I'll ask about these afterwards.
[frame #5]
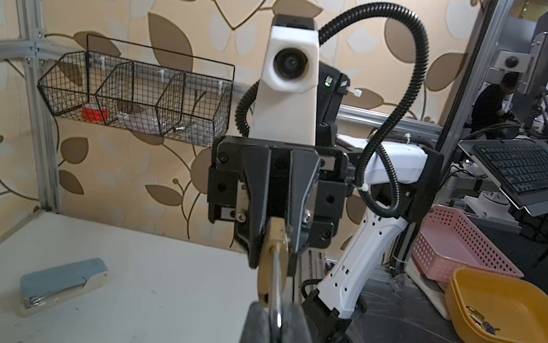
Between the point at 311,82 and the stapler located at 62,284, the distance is 66.9 cm.
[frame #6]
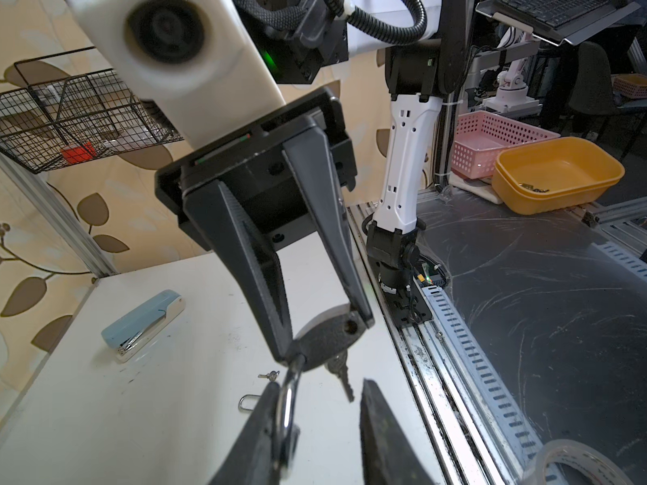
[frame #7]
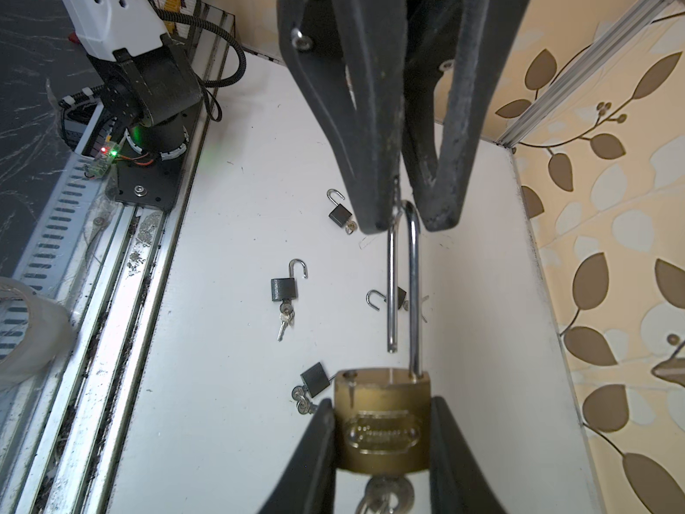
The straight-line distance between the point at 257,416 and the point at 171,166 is 33.2 cm.
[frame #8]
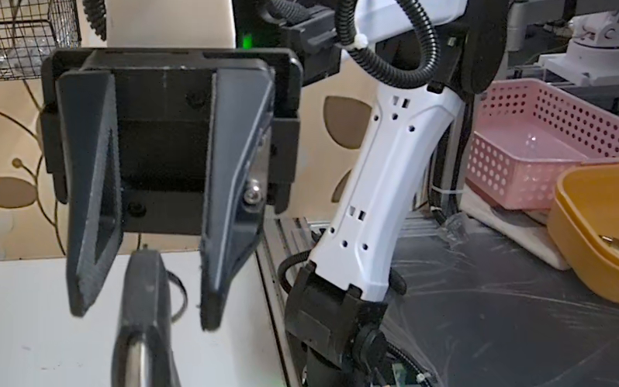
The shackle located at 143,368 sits 9.8 cm from the camera.
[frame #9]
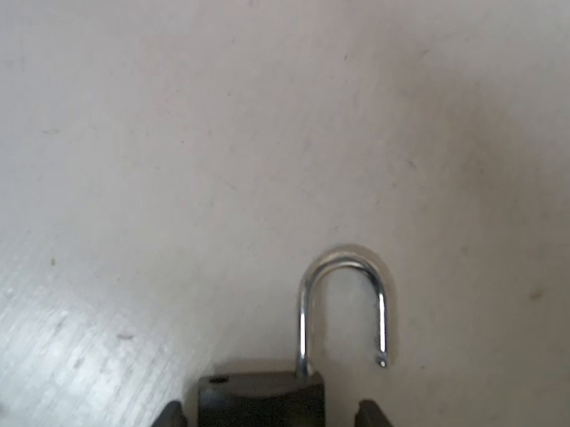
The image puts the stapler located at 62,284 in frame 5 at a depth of 61.6 cm.
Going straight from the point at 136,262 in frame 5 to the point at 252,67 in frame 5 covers 52.3 cm.
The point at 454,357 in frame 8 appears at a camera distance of 68.5 cm.
